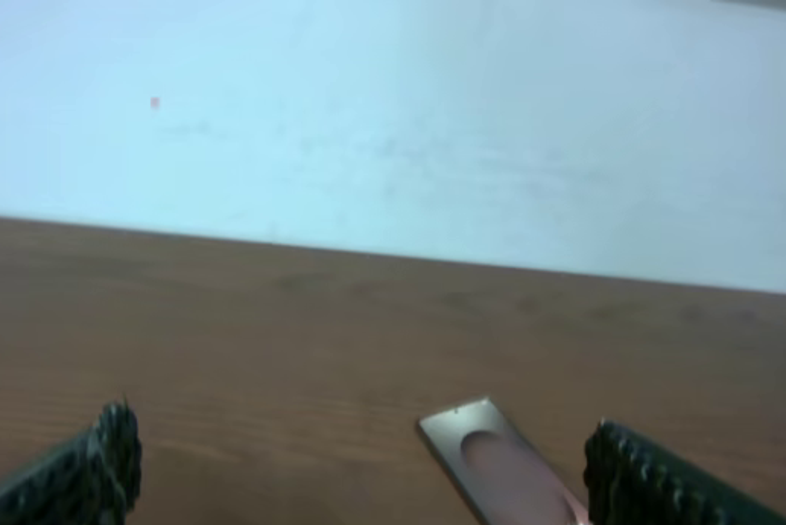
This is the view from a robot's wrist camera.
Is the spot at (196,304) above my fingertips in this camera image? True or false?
True.
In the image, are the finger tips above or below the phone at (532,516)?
The finger tips appear above the phone at (532,516) in the image.
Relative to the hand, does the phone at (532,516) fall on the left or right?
The answer is right.
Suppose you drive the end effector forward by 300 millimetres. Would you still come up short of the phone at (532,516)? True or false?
false
